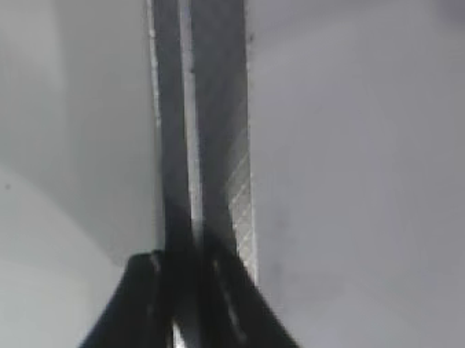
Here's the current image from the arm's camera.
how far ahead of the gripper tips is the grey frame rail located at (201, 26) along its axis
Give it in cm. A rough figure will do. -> 1 cm
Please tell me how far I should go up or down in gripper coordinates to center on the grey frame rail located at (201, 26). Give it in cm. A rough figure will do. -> up: 5 cm
